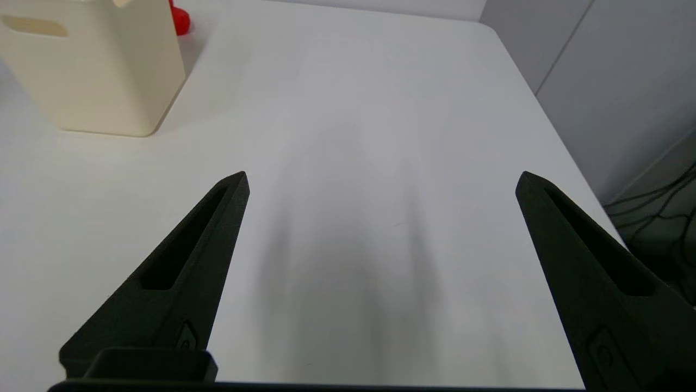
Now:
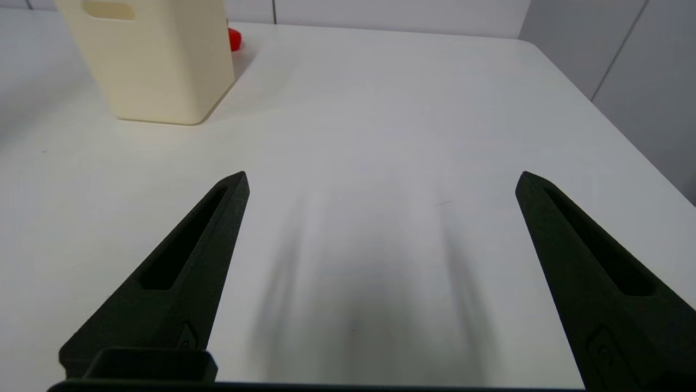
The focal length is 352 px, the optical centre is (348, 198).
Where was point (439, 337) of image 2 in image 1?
[376, 363]
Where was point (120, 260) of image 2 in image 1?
[83, 302]
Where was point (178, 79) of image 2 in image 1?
[124, 95]
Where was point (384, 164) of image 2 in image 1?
[337, 181]
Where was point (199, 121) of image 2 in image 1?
[150, 132]
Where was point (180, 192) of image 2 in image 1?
[137, 220]
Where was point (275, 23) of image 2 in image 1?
out of view
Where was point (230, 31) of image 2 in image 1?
[175, 12]
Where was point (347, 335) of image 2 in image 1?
[298, 366]
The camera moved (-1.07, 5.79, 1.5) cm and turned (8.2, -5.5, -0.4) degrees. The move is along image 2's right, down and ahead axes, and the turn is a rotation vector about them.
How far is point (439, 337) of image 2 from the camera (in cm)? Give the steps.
Match in image 1: (376, 363)
Lens distortion: small
Corrected for the turn = (376, 363) rotated by (-8.2, 5.5, 0.4) degrees = (413, 432)
Disparity in y = 432 - 337 = 95 px
Pixels from centre = 432 - 198 = 234 px
Depth = (focal length * move down - pixels from centre * move ahead) / disparity = (352 * 5.79 - 234 * 1.5) / 95 = (2038.08 - 351) / 95 = 1687.08 / 95 = 17.8 cm
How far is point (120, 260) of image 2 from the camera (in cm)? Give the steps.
Match in image 1: (83, 302)
Lens distortion: small
Corrected for the turn = (83, 302) rotated by (-8.2, 5.5, 0.4) degrees = (120, 349)
Disparity in y = 349 - 260 = 89 px
Pixels from centre = 349 - 198 = 151 px
Depth = (focal length * move down - pixels from centre * move ahead) / disparity = (352 * 5.79 - 151 * 1.5) / 89 = (2038.08 - 226.5) / 89 = 1811.58 / 89 = 20.4 cm
